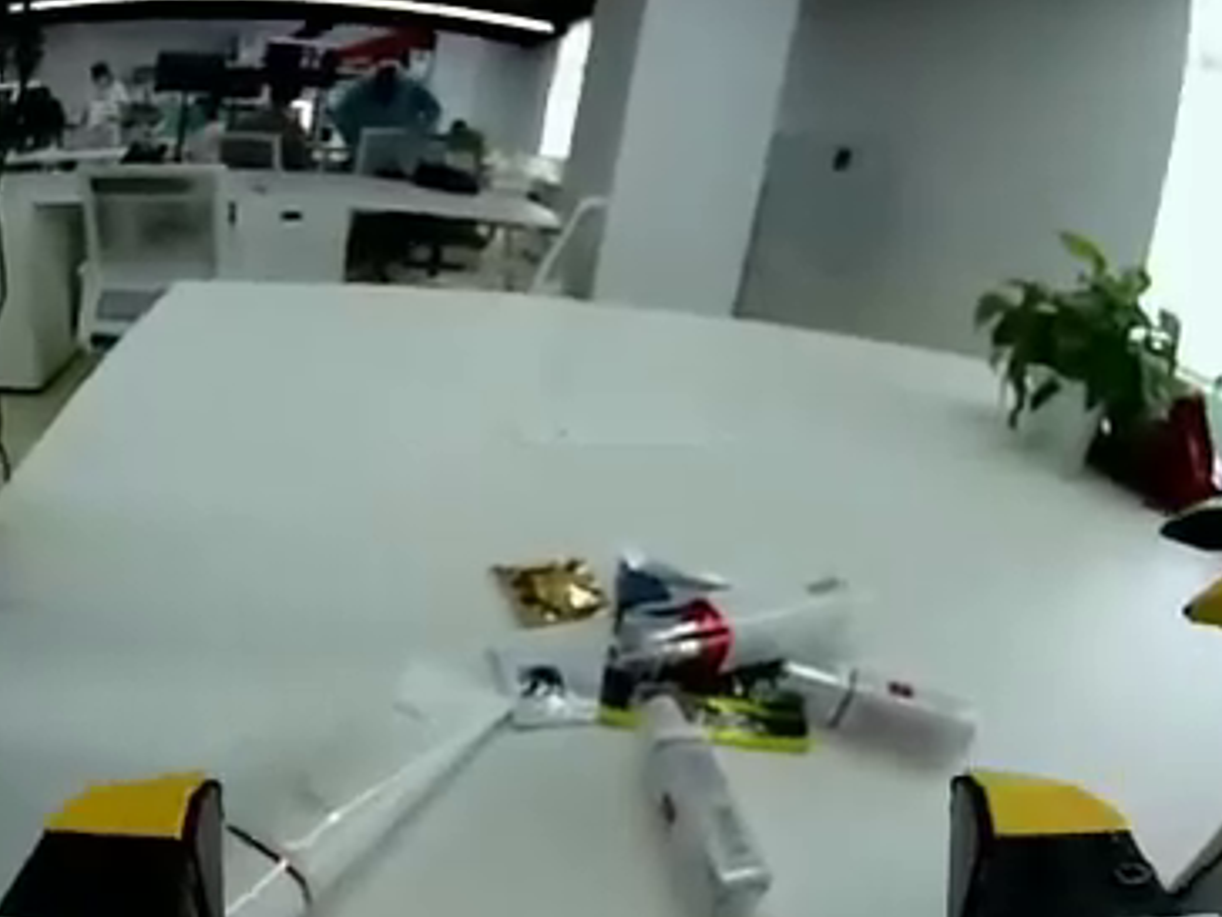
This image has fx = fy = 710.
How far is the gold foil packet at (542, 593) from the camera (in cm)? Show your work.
Actual size ≈ 6.4 cm
Endpoints: (507, 597), (604, 588)
Size in pixels = √((604 - 507)² + (597 - 588)²) = 97 px
Distance = focal length × actual size / size in pixels = 710 × 6.4 / 97 = 46.8 cm
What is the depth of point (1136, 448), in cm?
90.6
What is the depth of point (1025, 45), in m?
2.227
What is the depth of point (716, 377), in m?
0.963
